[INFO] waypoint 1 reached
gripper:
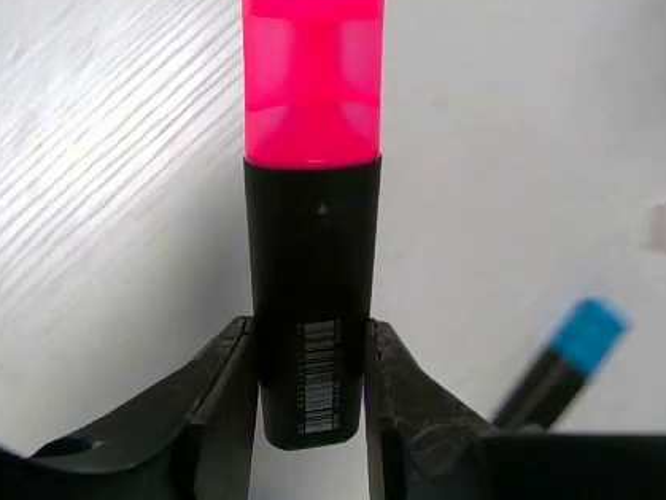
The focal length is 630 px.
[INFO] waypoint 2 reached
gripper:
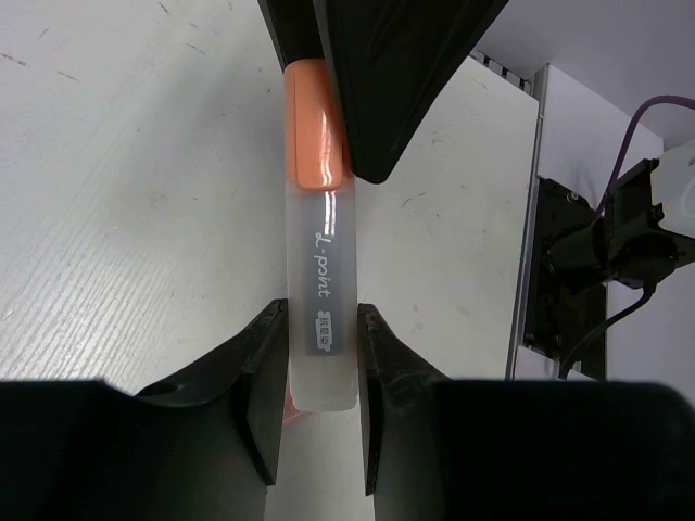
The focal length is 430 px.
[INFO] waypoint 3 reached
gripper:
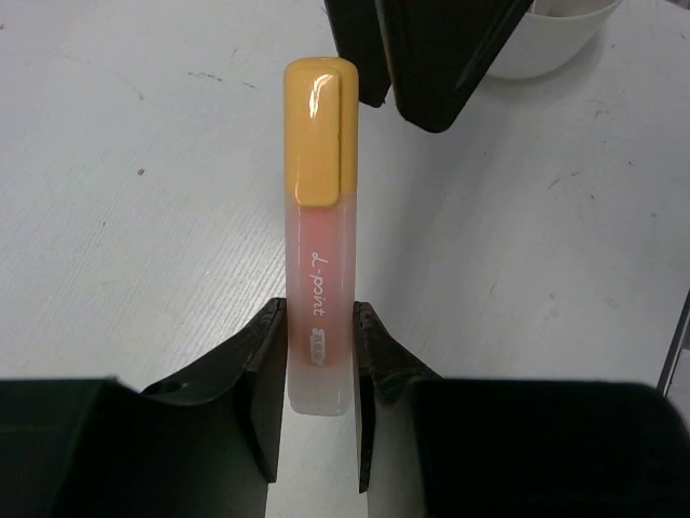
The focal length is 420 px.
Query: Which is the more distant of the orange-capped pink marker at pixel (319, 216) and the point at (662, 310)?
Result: The point at (662, 310)
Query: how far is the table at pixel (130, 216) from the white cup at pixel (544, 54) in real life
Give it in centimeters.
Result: Around 37.6 cm
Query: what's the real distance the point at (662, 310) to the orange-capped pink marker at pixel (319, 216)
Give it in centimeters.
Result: Around 37.3 cm
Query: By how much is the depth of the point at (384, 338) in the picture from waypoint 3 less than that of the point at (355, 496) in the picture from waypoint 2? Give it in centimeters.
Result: 20.7 cm
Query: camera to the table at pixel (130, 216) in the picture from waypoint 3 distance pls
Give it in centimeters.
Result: Around 36.9 cm
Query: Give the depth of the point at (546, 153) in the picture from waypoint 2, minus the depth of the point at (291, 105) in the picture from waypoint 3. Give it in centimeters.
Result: 38.3 cm
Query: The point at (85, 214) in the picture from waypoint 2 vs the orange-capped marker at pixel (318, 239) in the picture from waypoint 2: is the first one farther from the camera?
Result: Yes
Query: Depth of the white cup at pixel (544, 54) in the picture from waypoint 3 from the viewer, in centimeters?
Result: Around 34.5 cm
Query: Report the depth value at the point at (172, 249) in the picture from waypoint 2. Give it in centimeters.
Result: Around 31.1 cm
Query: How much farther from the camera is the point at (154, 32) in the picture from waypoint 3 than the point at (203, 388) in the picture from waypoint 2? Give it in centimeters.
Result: 32.9 cm
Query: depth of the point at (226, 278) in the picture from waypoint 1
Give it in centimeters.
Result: Around 25.5 cm
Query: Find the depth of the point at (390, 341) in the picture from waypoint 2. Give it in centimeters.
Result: Around 10.4 cm
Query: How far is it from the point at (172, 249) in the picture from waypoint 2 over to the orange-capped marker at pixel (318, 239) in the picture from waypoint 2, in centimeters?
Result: Around 20.8 cm
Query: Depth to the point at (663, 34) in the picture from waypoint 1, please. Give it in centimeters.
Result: Around 31.0 cm
